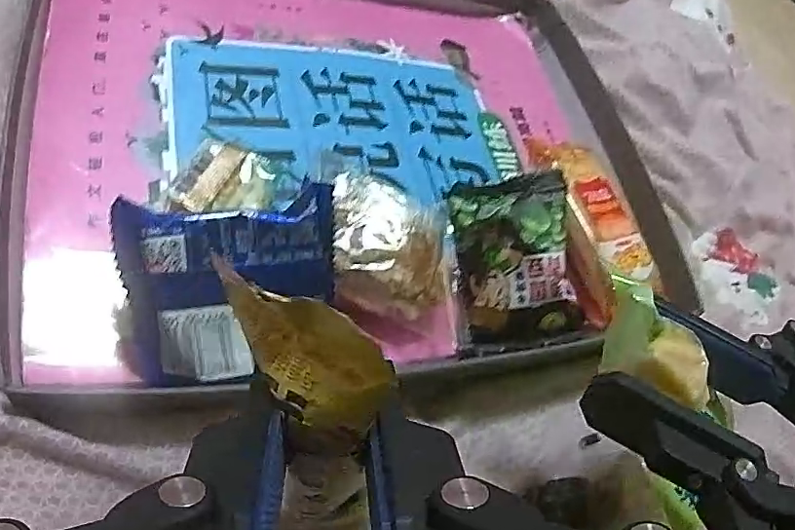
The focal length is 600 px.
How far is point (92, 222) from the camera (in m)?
0.21
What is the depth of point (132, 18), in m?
0.26
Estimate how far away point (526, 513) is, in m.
0.07
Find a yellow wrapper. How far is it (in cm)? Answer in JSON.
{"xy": [319, 360], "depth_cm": 9.6}
